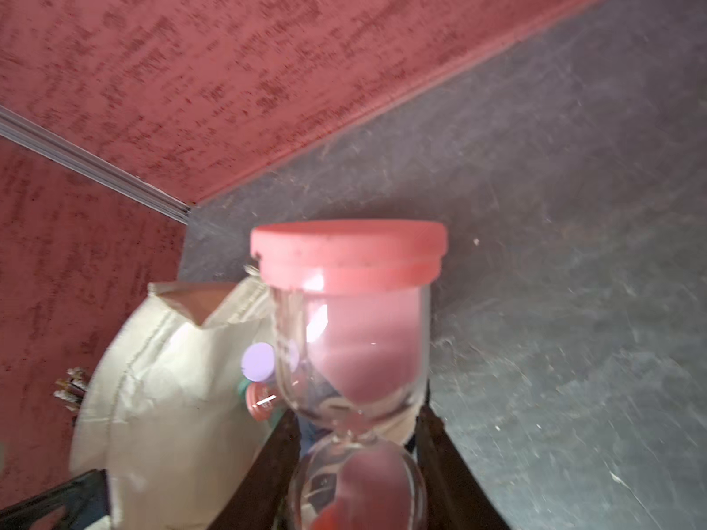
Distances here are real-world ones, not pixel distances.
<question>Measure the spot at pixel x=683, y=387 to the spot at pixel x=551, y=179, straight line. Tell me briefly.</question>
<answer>approx 22.8 centimetres</answer>
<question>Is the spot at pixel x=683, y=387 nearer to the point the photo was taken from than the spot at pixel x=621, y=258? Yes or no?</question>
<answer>yes</answer>
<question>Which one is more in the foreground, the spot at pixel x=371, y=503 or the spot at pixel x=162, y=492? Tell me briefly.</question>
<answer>The spot at pixel x=371, y=503, by the look of it.</answer>
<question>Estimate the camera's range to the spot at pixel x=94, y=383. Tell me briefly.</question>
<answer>30.3 centimetres from the camera.</answer>
